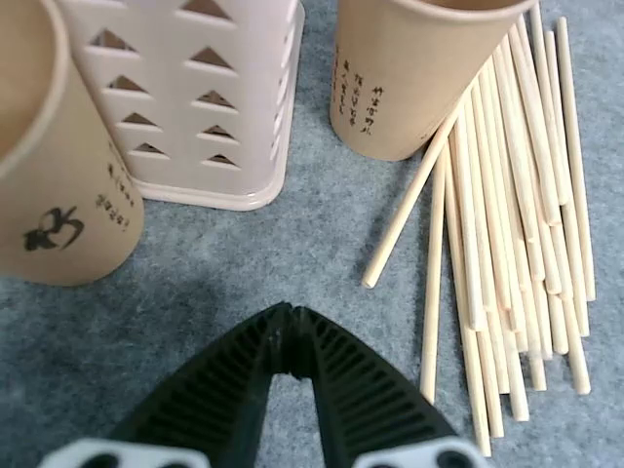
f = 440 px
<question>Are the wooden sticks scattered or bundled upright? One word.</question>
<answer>Scattered</answer>
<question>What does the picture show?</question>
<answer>A robot gripper above a grey-blue surface with two tan cups, a pale container with triangular holes and a pile of thin wooden sticks.</answer>
<question>Roughly how far is the chopsticks @ (506, 244) from the basket @ (196, 98) in the actual scene in centimeters? Round it.</question>
<answer>about 14 centimeters</answer>
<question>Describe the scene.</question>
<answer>A black gripper reaches in from the bottom edge over a mottled grey-blue surface. Two tan cups with dark writing stand on either side of a pale pinkish container with triangular holes. On the right, many thin light wooden sticks lie in a loose pile.</answer>
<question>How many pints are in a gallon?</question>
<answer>Eight pints</answer>
